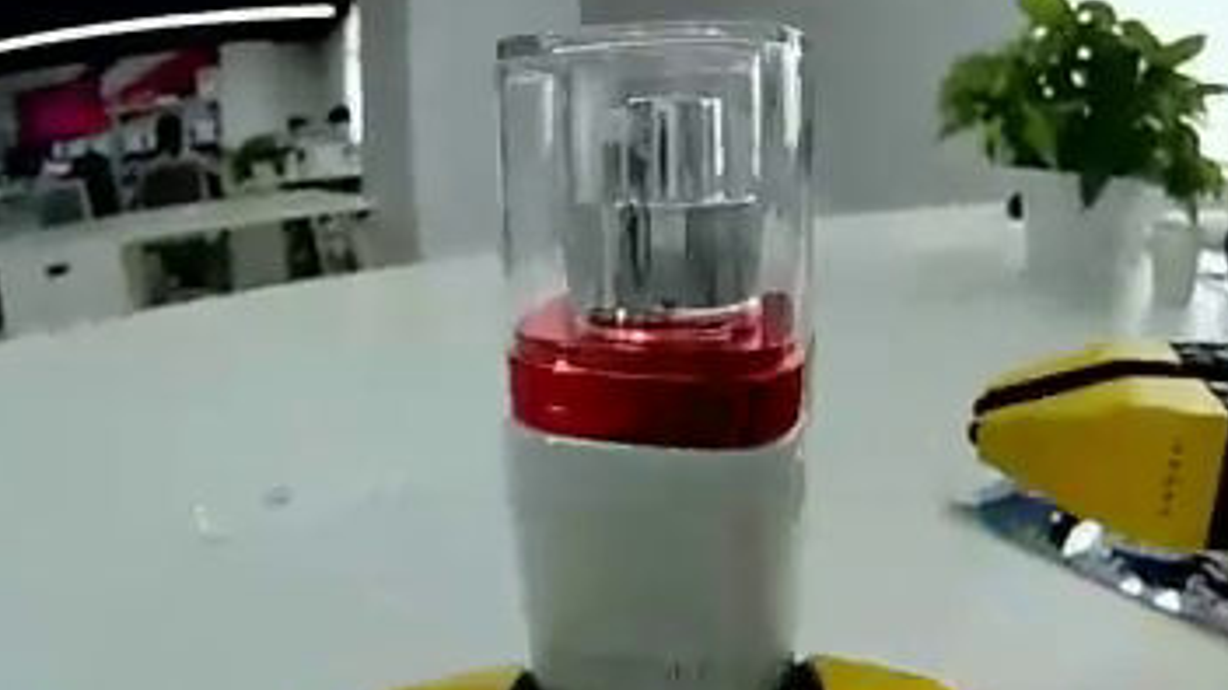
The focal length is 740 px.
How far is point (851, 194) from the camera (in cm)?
280.7
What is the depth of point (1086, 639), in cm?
20.1
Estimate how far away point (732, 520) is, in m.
0.089
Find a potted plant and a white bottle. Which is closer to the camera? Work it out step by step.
Potted plant: pixel (1086, 103), depth: about 71.5 cm
White bottle: pixel (652, 138), depth: about 8.1 cm
Depths: 8.1 < 71.5
Closer: white bottle
